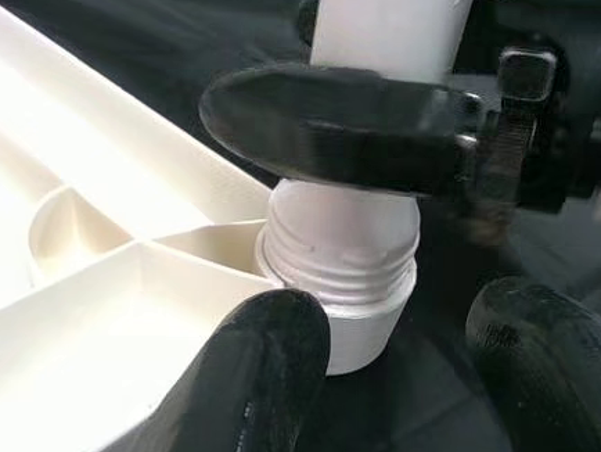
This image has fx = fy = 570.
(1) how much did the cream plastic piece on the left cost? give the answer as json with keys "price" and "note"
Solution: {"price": null, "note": "can't tell the price from the photo"}
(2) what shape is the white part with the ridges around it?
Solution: it's round, roughly like a cylinder.
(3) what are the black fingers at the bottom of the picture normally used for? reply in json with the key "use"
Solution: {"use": "gripping and holding objects"}
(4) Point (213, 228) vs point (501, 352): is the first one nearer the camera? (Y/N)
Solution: N
